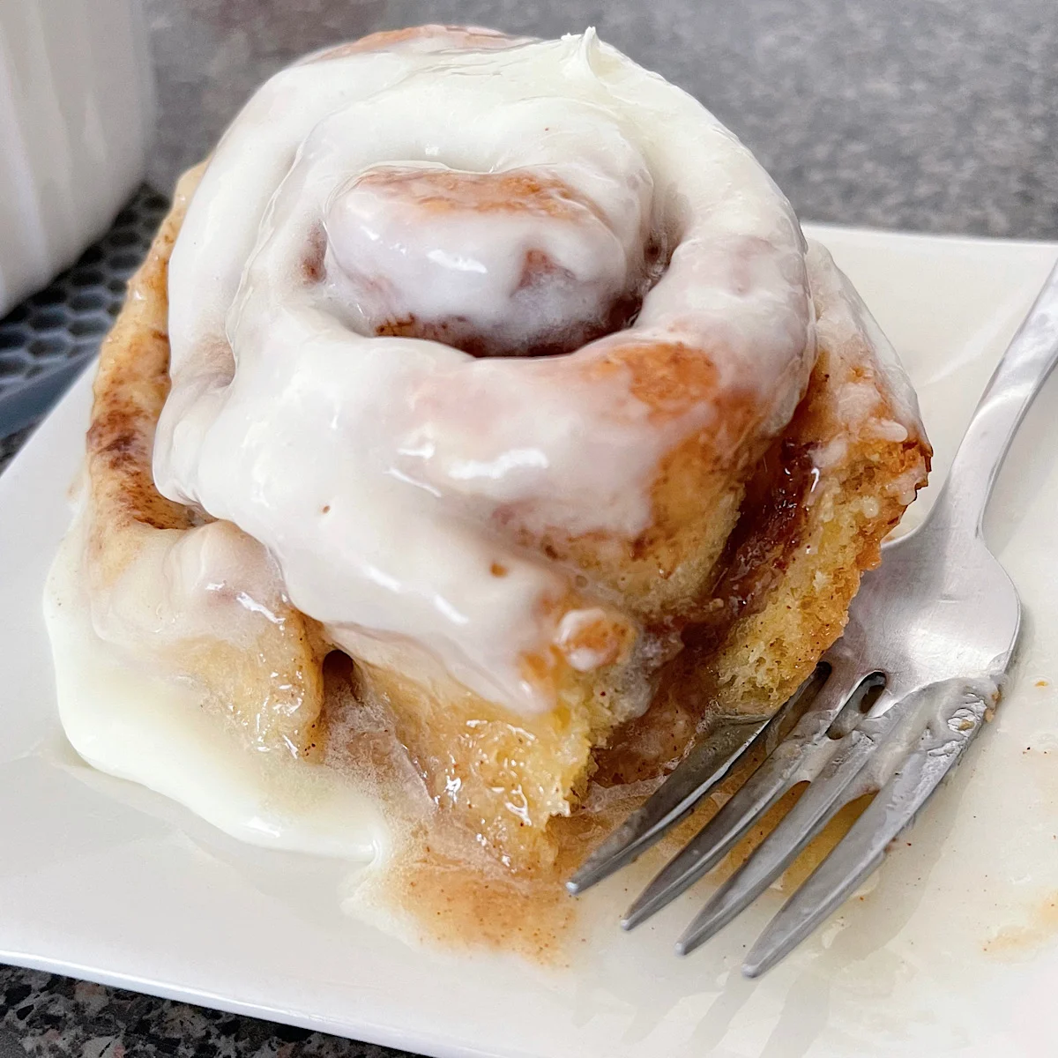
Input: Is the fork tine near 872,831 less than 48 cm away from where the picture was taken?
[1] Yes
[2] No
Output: [1]
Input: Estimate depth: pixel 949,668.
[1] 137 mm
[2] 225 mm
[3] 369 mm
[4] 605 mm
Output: [2]
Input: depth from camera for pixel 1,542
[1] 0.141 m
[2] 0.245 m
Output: [2]
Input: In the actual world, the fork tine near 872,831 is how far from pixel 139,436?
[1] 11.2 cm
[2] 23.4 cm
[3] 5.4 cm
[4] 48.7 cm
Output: [1]
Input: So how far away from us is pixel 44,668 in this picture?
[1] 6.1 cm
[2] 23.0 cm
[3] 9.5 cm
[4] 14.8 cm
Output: [2]
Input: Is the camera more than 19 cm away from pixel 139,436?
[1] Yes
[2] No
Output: [1]
